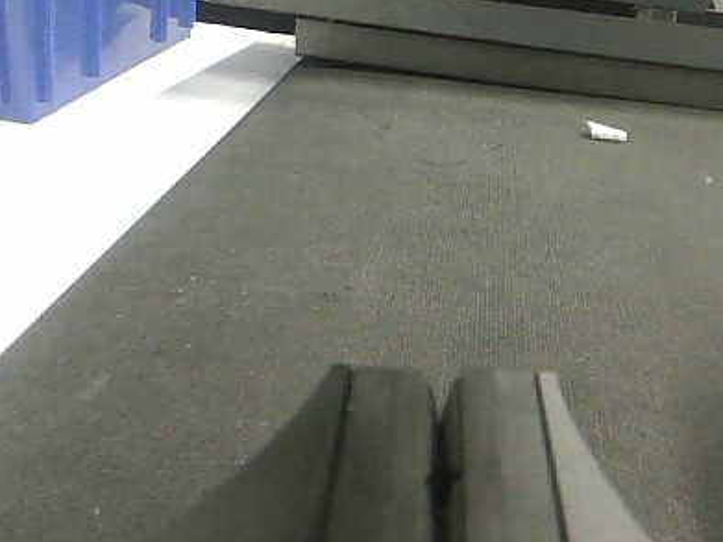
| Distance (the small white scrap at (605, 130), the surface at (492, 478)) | 0.761 metres |
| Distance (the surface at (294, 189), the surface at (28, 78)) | 0.275 metres |
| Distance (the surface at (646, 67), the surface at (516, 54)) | 0.134 metres |
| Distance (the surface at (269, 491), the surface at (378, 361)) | 0.341 metres |
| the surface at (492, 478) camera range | 0.089 metres |
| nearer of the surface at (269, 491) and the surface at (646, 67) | The surface at (269, 491) |
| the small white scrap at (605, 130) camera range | 0.806 metres |
